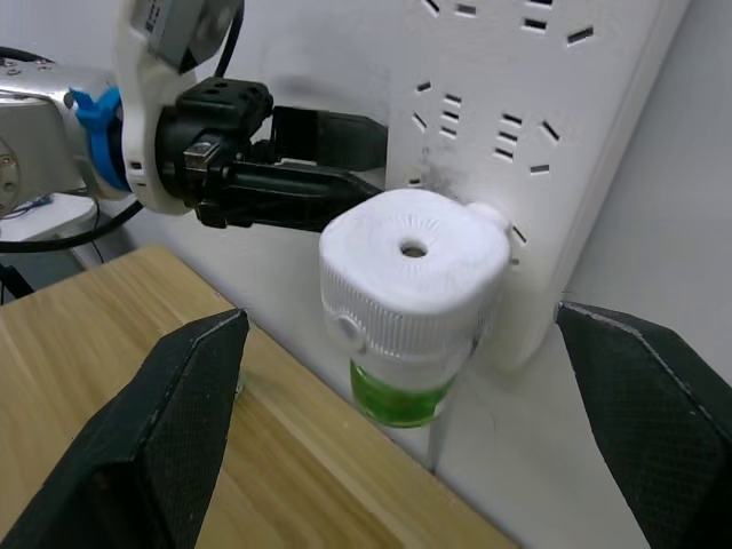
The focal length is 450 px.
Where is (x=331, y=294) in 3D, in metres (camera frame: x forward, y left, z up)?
(0.147, 0.011, -0.007)

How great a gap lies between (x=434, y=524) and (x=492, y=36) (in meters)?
0.311

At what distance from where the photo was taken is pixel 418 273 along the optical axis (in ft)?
0.450

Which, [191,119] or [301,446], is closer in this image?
[191,119]

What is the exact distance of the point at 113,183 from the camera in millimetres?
218

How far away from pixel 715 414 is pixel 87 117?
0.239 metres

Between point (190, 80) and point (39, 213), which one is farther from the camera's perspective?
point (39, 213)

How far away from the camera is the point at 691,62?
5.46 inches

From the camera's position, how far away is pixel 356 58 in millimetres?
238

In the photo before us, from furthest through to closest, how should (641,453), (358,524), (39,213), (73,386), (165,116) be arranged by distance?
(39,213)
(73,386)
(358,524)
(165,116)
(641,453)

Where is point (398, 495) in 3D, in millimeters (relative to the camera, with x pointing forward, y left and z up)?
(335, -26, -166)

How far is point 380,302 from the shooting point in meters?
0.132

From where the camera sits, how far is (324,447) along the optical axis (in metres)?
0.364

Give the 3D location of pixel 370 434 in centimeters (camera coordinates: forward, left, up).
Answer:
(37.5, -0.5, -13.4)

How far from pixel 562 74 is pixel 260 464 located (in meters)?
0.333

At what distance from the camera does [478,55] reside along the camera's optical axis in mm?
156

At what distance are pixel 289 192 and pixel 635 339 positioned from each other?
14.2 cm

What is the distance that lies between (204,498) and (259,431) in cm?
32.2

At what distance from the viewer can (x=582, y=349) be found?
0.309 ft

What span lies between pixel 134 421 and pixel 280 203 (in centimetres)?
13.8

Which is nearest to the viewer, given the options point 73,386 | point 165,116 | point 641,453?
point 641,453

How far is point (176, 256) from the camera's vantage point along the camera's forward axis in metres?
0.620

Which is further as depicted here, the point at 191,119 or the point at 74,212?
the point at 74,212
